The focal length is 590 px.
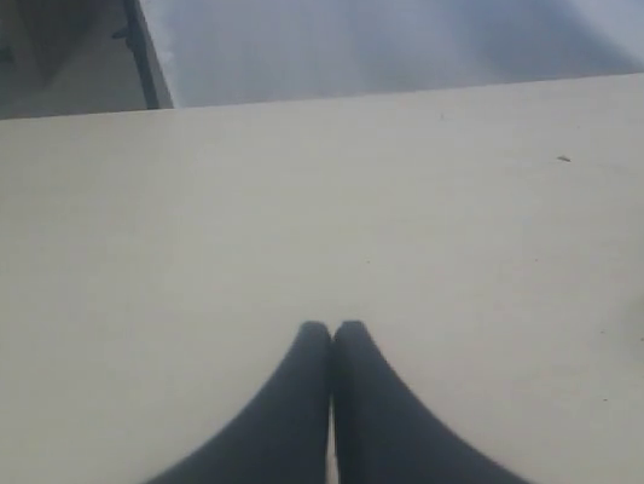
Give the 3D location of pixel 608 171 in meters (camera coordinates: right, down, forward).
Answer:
(0.251, -0.062, 0.517)

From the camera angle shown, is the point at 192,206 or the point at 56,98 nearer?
the point at 192,206

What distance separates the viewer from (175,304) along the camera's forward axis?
0.391 metres

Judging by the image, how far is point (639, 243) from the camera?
43.0 centimetres

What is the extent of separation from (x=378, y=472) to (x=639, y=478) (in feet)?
0.883

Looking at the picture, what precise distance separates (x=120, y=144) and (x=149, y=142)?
0.027 meters

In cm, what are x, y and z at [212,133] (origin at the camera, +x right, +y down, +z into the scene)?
(-11.1, -10.9, 59.9)

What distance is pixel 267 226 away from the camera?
460mm

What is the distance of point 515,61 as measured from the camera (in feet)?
3.011

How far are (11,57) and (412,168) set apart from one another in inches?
81.36

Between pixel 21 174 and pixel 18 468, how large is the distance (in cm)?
31.8

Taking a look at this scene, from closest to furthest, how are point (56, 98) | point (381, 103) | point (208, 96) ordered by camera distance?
point (381, 103) → point (208, 96) → point (56, 98)

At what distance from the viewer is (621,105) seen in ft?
2.068

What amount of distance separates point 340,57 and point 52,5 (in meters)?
1.637

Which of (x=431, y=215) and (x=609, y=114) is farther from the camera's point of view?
(x=609, y=114)

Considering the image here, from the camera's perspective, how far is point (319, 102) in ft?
2.161

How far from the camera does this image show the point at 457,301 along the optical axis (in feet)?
1.256

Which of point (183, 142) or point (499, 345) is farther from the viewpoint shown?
point (183, 142)

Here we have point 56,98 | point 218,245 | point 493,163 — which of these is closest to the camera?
point 218,245

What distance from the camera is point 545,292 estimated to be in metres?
0.388

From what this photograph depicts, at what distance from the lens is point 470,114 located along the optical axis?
0.623 metres

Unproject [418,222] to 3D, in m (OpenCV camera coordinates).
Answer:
(0.075, -0.015, 0.458)
